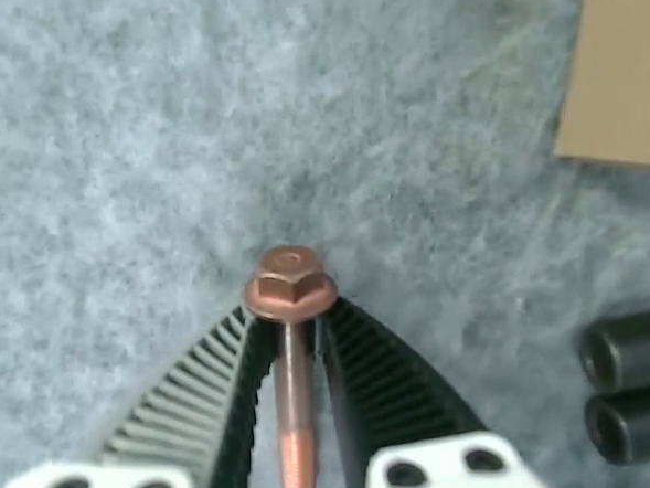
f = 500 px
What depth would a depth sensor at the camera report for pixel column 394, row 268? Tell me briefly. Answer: Looks like 12.3 cm.
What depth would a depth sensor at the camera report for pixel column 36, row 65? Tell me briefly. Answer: Looks like 11.1 cm.
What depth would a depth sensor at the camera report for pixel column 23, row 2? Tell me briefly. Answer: Looks like 10.7 cm.
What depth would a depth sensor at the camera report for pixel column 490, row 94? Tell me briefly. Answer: Looks like 11.3 cm.
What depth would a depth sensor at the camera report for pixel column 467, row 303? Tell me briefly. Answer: Looks like 12.5 cm.
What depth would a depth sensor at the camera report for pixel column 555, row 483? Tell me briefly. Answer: Looks like 13.9 cm.
